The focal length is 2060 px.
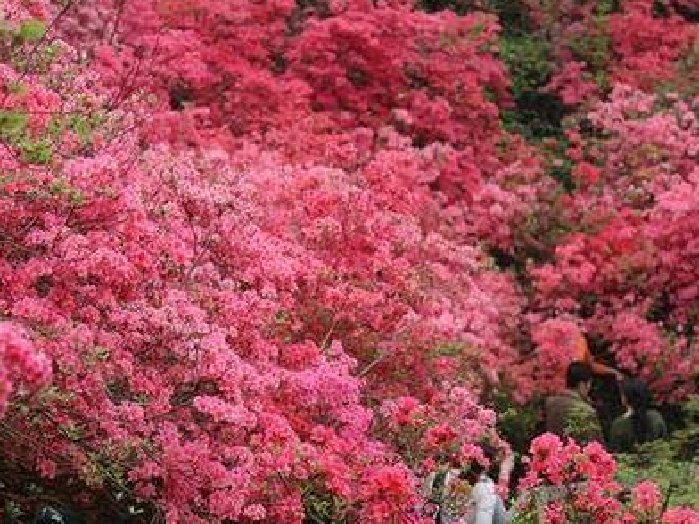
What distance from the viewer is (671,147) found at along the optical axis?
53.7 ft

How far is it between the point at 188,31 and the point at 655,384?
4.40 m

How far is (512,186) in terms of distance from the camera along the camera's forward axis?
16306 millimetres

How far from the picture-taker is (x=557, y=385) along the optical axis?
1455 cm

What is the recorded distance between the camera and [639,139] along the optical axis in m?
16.6

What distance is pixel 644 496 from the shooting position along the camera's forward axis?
689 centimetres

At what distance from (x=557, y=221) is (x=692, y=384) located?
1.79 metres

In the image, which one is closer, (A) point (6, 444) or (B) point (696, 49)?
(A) point (6, 444)

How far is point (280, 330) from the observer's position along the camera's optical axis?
8.37 meters

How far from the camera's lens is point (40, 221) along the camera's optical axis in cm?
636

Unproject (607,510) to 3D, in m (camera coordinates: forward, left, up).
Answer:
(6.67, -0.84, -0.81)

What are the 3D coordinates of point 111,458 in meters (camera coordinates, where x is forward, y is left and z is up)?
(6.29, 0.73, -0.60)

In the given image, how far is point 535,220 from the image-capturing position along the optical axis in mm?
16129

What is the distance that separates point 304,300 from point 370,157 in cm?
586

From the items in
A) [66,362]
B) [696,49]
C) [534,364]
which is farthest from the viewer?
[696,49]

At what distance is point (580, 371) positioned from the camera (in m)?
12.3

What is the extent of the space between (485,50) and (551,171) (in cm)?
129

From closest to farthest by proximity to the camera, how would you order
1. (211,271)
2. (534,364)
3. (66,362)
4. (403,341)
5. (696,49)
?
(66,362) < (211,271) < (403,341) < (534,364) < (696,49)

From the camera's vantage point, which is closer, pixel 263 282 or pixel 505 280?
pixel 263 282

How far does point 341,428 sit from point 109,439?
1944mm

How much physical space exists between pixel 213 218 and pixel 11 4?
119 cm

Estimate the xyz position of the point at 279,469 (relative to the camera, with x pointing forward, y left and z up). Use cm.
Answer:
(674, 23, -68)

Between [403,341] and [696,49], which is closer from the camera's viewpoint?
[403,341]
